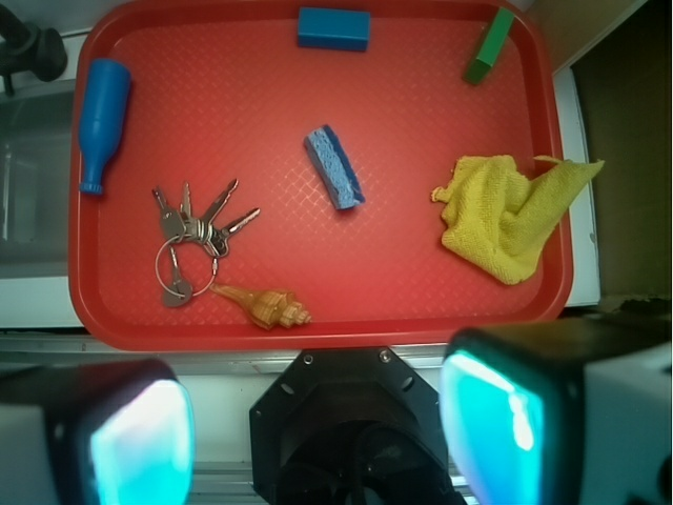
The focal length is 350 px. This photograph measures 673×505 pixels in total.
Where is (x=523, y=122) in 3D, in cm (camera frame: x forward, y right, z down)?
(31.1, 18.9, -12.6)

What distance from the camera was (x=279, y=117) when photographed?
0.30 m

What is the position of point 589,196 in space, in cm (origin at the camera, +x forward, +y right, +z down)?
(31.4, 25.8, -5.9)

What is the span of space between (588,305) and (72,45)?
0.56 m

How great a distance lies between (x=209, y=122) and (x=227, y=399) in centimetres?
24.2

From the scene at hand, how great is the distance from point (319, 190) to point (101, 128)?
0.618 ft

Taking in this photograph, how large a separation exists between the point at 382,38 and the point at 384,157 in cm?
11.5

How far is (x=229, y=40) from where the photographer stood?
308mm

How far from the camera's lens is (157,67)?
305 millimetres

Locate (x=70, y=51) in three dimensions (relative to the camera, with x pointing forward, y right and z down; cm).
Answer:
(31.0, -24.3, -20.2)

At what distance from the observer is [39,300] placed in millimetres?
301

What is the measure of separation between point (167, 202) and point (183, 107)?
8.7cm

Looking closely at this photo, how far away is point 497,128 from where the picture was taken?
12.18 inches

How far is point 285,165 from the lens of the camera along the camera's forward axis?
30.2 cm

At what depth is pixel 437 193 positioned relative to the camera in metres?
0.30

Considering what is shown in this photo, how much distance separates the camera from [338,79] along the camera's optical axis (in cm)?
30.8

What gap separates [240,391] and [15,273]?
0.24m

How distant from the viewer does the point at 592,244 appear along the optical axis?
1.019ft
